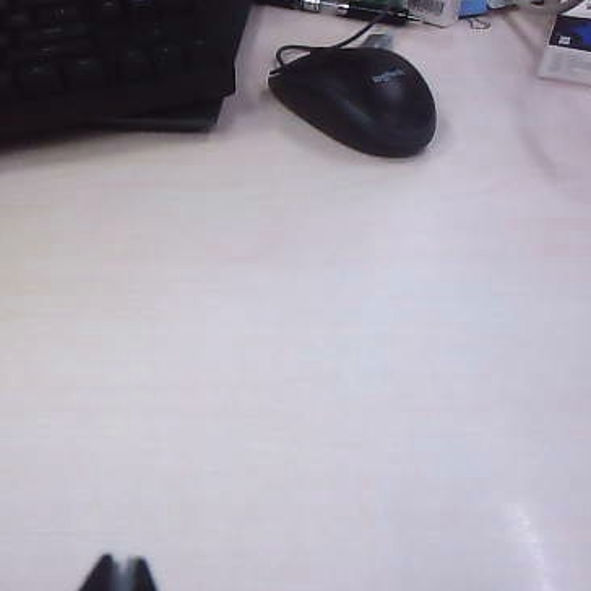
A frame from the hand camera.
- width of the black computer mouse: 6.0 centimetres
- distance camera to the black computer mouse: 38.4 centimetres
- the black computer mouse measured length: 8.5 centimetres
